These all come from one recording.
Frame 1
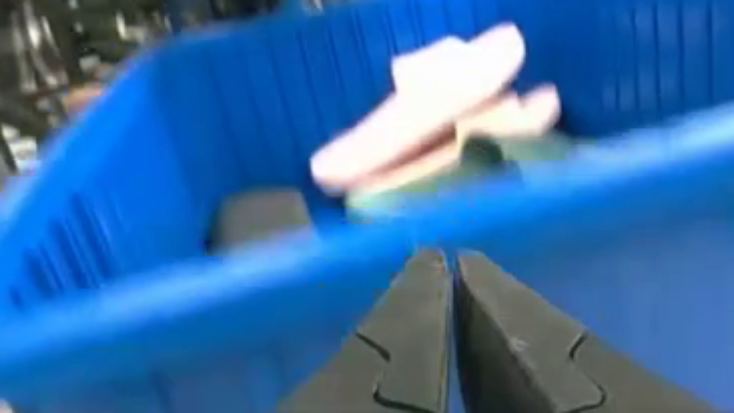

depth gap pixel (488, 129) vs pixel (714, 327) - 0.400 m
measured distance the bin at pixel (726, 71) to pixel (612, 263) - 0.319 m
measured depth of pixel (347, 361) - 0.070 m
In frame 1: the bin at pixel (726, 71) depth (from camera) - 0.437 m
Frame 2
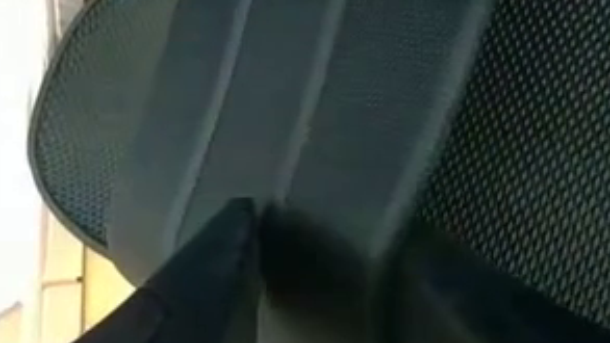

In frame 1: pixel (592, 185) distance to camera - 0.184 m
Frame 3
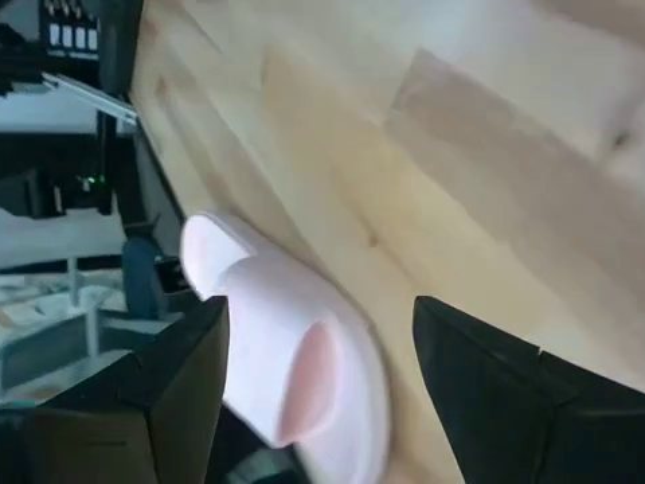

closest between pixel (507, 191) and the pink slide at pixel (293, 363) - pixel (507, 191)
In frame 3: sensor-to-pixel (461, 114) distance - 0.187 m
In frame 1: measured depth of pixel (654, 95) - 0.520 m
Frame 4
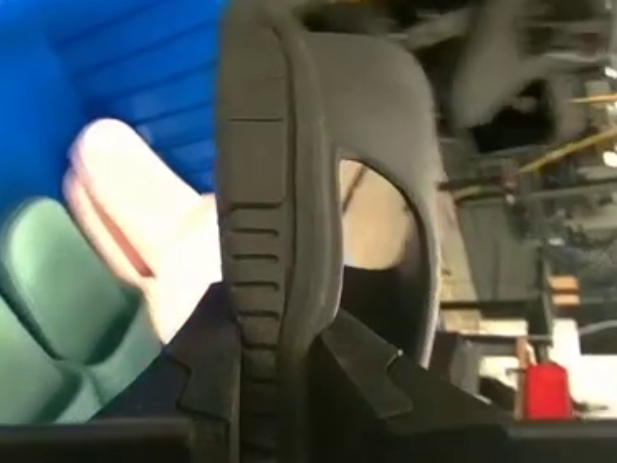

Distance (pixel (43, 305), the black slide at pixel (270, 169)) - 0.365 m
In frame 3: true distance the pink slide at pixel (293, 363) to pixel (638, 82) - 0.191 m
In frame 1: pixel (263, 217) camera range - 0.560 m
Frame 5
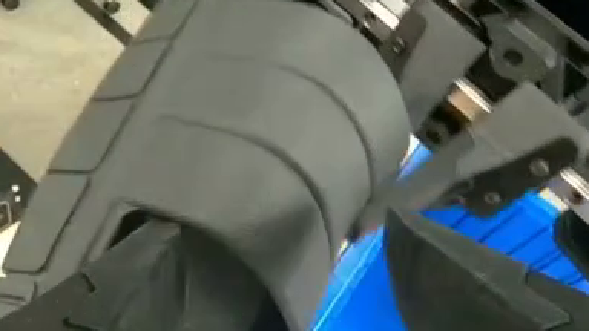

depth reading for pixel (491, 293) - 0.070 m
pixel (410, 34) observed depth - 0.178 m
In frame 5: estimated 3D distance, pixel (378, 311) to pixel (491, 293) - 0.558 m
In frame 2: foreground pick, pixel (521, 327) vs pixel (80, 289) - pixel (521, 327)
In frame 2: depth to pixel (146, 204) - 0.133 m
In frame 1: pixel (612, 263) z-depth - 0.197 m
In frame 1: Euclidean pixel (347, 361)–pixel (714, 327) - 0.189 m
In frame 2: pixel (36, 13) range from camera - 0.201 m
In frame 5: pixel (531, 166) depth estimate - 0.167 m
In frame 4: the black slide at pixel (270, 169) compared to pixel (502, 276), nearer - the black slide at pixel (270, 169)
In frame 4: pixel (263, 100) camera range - 0.098 m
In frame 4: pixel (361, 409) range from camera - 0.064 m
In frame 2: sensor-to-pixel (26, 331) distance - 0.191 m
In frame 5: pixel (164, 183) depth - 0.110 m
